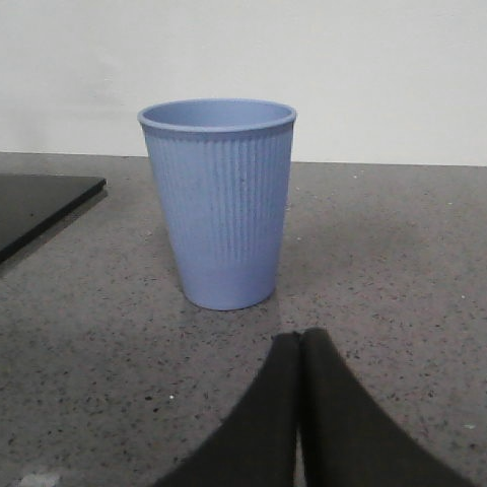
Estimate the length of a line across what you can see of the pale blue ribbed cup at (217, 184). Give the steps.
Real size ≈ 12.5 cm
Edge pixels: (217, 99), (217, 309)
Apparent size = 309 − 99 = 210 px
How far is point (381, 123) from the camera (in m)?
0.544
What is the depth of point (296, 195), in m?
0.458
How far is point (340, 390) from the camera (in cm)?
8.0
